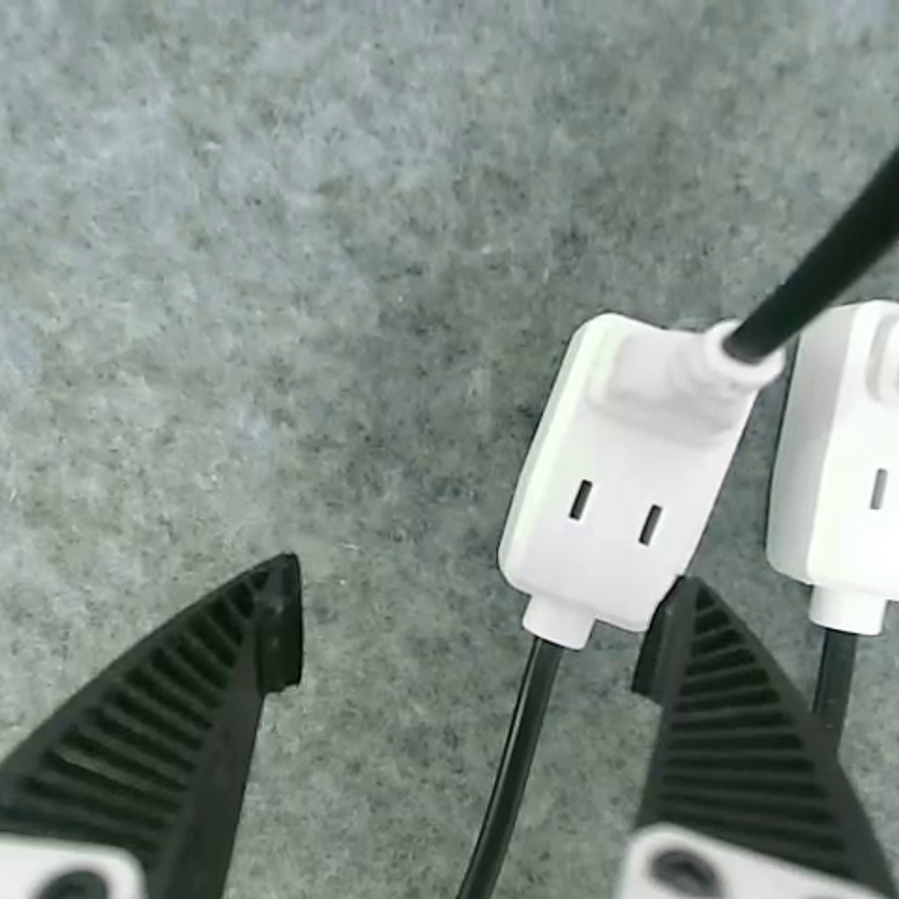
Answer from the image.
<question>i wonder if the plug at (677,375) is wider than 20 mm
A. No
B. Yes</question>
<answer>B</answer>
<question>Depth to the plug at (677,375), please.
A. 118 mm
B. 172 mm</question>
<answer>A</answer>
